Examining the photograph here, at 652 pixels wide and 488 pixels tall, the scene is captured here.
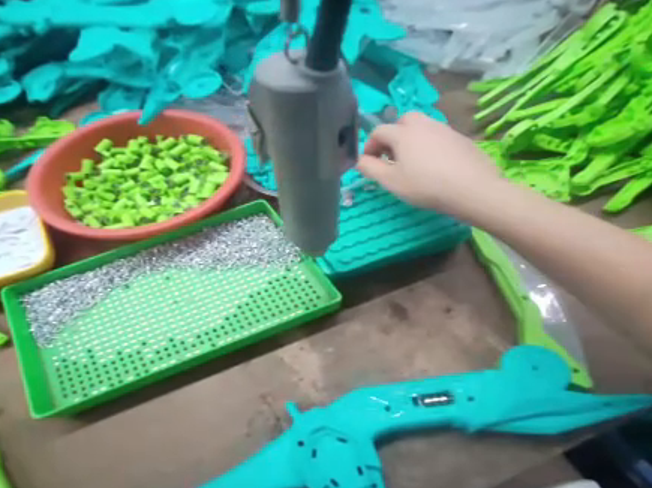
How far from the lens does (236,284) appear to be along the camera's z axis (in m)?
0.408

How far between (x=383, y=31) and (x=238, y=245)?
1.092 feet

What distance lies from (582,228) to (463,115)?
11.98 inches

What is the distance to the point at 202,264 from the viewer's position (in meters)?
0.416

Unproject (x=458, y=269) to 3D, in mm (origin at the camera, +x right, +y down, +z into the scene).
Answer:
(116, 30, 426)

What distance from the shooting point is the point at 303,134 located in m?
0.192

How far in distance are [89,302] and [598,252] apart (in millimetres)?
383

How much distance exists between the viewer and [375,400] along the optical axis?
334 millimetres

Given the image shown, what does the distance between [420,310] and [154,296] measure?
22.8 cm

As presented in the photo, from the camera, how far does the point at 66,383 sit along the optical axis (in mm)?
362

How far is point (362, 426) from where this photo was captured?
32.1 cm

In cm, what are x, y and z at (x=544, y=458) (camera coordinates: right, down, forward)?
(14.7, 19.1, 33.3)

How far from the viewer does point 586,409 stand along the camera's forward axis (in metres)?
0.323

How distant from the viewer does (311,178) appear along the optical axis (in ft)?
0.726

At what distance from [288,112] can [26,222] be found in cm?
37.1

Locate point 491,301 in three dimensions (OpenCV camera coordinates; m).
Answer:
(0.137, 0.063, 0.403)

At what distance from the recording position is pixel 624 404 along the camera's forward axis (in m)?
0.326

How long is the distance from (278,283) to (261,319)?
1.72 inches
